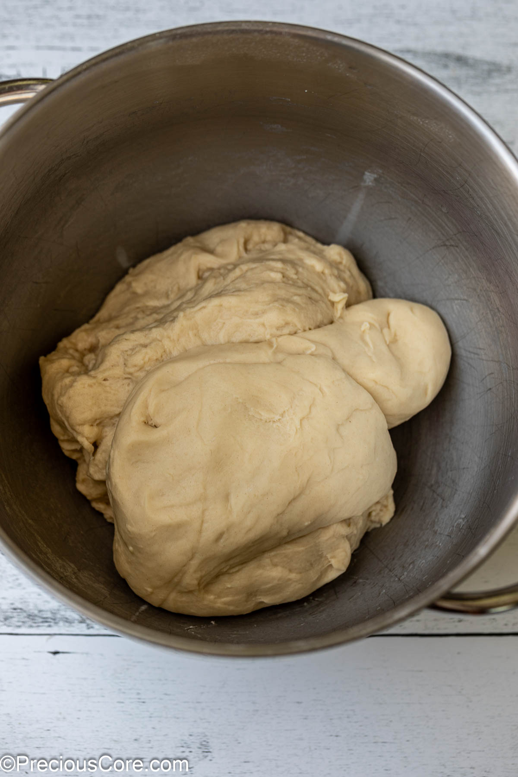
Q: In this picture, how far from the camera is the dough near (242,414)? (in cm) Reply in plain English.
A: The dough near (242,414) lies at roughly 32.5 centimetres from the camera.
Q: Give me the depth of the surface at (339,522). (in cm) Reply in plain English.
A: The image puts the surface at (339,522) at a depth of 34.3 centimetres.
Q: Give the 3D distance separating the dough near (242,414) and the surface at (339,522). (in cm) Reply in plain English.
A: Going straight from the dough near (242,414) to the surface at (339,522) covers 6.4 centimetres.
